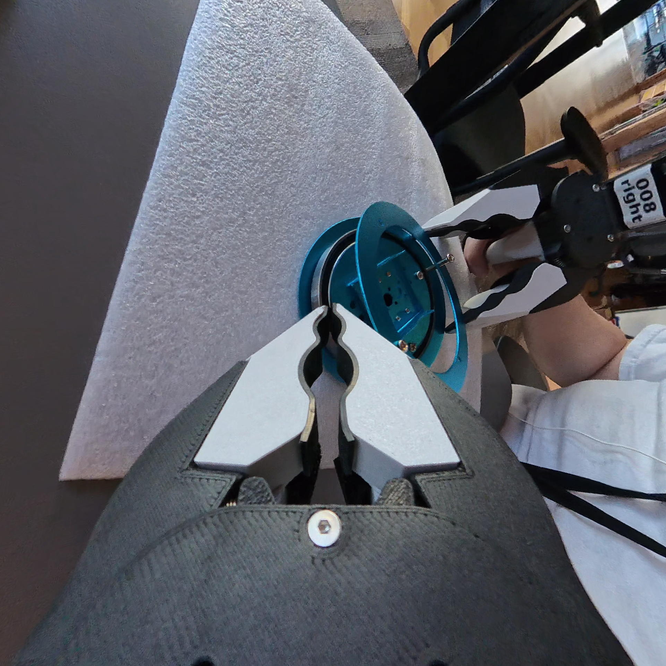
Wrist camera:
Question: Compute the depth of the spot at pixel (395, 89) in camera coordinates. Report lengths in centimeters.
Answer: 23.9 cm

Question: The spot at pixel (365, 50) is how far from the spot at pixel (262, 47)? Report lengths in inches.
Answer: 4.0 in

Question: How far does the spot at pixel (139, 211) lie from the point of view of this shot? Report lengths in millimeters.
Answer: 126 mm

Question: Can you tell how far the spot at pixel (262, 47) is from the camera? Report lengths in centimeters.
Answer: 16.8 cm

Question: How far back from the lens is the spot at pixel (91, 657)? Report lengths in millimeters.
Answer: 38 mm

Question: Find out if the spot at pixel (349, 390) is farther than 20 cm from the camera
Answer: nope

